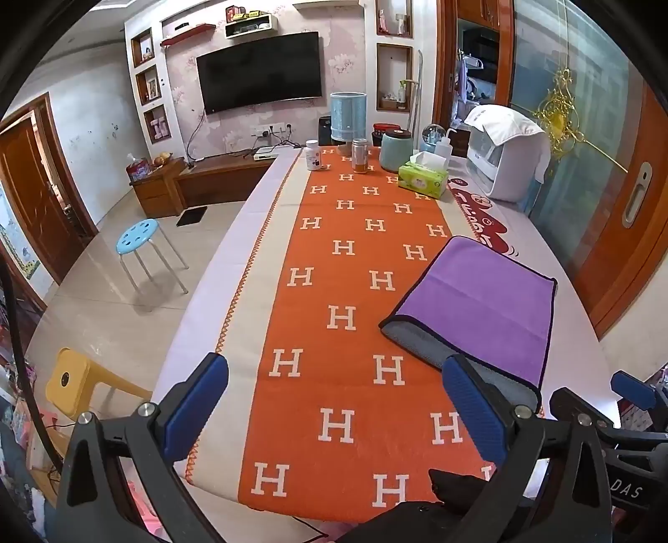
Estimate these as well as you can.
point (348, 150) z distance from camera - 0.882 metres.
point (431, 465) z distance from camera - 0.247 metres.
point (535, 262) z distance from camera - 0.488 metres.
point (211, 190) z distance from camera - 2.071 metres.
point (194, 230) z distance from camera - 1.918 metres.
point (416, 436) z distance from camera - 0.278 metres.
